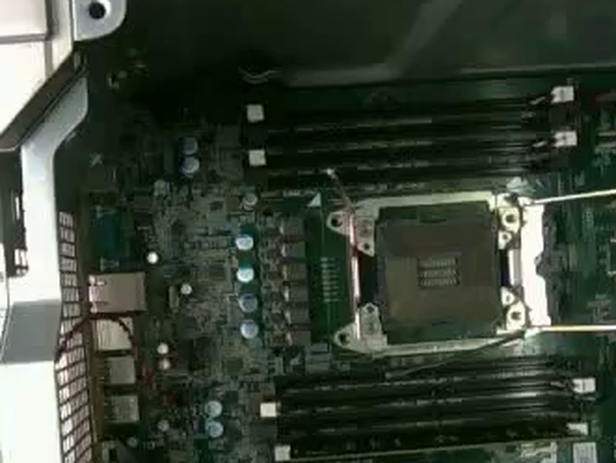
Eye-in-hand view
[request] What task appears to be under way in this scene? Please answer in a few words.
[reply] Computer hardware assembly or servicing
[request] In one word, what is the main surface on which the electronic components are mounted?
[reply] Motherboard
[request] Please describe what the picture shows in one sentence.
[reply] The picture shows the inside of an open computer case, with a green circuit board carrying a processor socket, long dark memory slots above and below it, and rows of small cylindrical capacitors.
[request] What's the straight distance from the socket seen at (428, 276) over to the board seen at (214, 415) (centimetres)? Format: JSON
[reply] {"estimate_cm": 12.2}
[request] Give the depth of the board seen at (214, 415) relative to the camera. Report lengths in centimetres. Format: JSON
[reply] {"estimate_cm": 33.6}
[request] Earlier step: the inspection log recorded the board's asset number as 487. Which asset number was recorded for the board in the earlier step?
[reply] The recorded asset number was 487.
